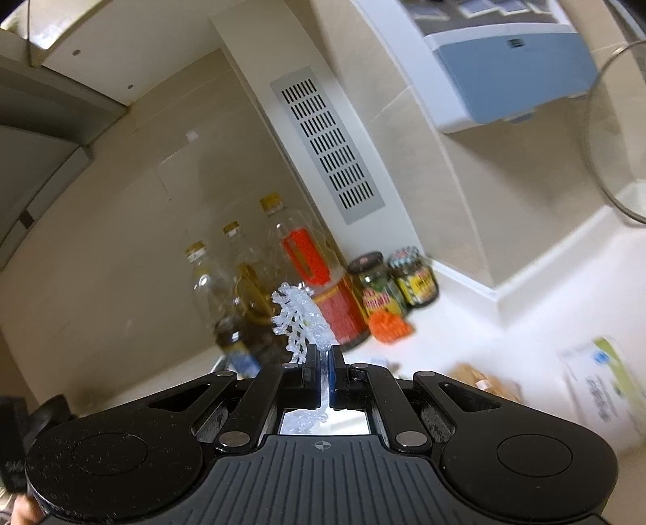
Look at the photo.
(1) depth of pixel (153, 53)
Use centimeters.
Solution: approx. 41.3 centimeters
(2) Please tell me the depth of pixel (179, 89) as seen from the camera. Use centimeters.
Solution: approx. 55.5 centimeters
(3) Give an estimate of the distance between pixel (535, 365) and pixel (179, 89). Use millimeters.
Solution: approx. 847 millimeters
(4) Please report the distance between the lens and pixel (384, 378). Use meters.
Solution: approx. 0.089 meters
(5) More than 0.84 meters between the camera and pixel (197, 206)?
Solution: no
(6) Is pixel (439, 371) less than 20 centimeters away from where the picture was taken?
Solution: no
